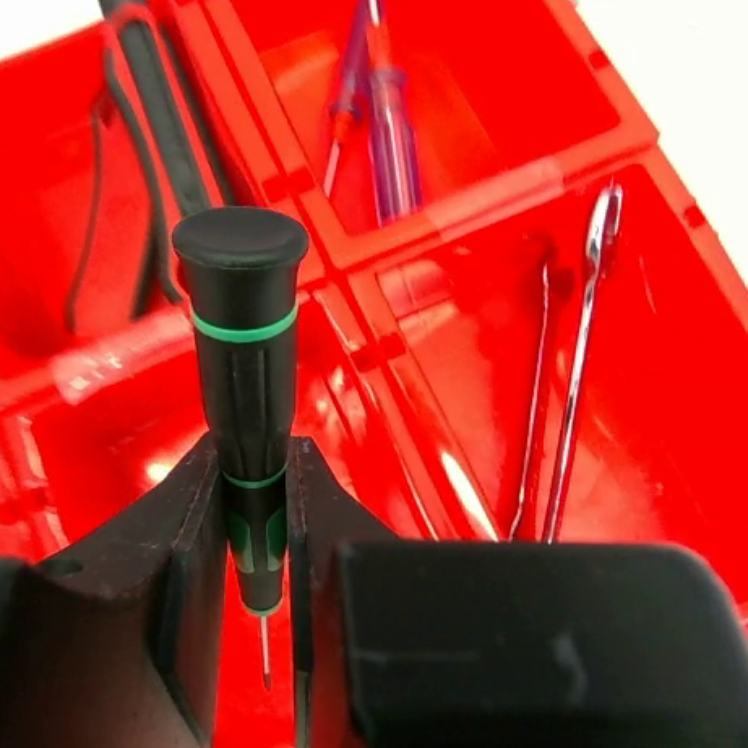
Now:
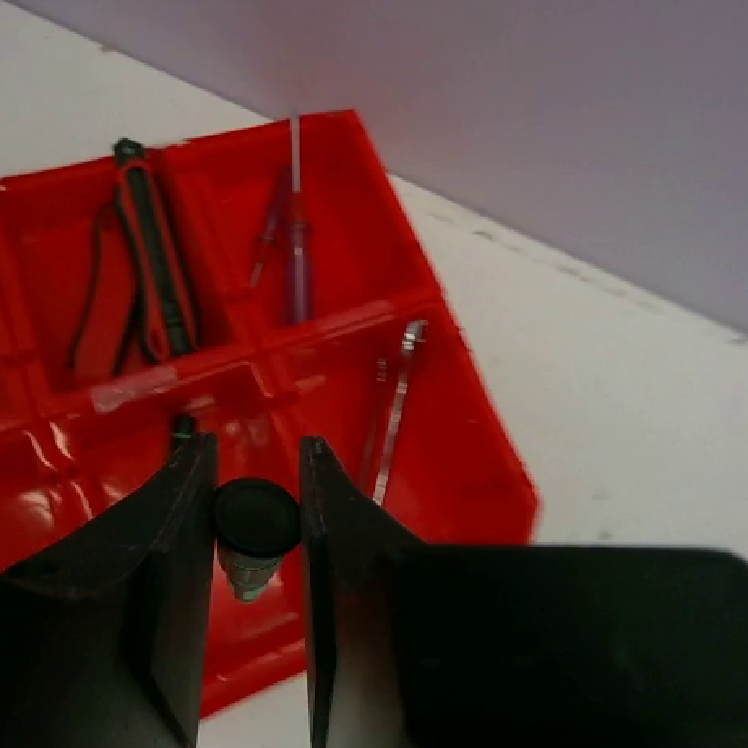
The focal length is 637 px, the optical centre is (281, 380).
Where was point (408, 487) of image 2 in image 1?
[606, 469]
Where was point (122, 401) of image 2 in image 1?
[103, 379]
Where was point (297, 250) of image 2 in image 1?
[388, 113]
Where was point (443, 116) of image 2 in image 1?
out of view
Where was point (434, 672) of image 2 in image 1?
on the gripper
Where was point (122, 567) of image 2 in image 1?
on the gripper
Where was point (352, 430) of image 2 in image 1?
[503, 387]
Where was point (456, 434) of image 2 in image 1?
[686, 381]
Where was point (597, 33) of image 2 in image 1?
out of view
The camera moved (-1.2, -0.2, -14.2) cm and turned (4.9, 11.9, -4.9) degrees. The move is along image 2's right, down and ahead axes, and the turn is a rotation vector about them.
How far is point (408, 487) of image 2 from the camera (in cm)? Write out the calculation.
Same point in image 1: (606, 469)
Lens distortion: small
Corrected for the turn = (606, 469) rotated by (-4.9, -11.9, 4.9) degrees = (447, 537)
Parallax in y = 537 - 487 = 50 px
Pixels from centre = 537 - 380 = 157 px
Depth = (focal length · move down - pixels from centre · move ahead) / parallax = (637 · (-0.2) - 157 · (-14.2)) / 50 = (-127.4 - (-2229.4)) / 50 = 2102 / 50 = 42.0 cm
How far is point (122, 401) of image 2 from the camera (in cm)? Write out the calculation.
Same point in image 1: (103, 379)
Lens distortion: small
Corrected for the turn = (103, 379) rotated by (-4.9, -11.9, 4.9) degrees = (-53, 413)
Parallax in x = -53 - 122 = -175 px
Pixels from centre = -53 - 281 = -334 px
Depth = (focal length · move right - pixels from centre · move ahead) / parallax = (637 · (-1.2) - (-334) · (-14.2)) / (-175) = (-764.4 - 4742.8) / (-175) = -5507.2 / (-175) = 31.5 cm
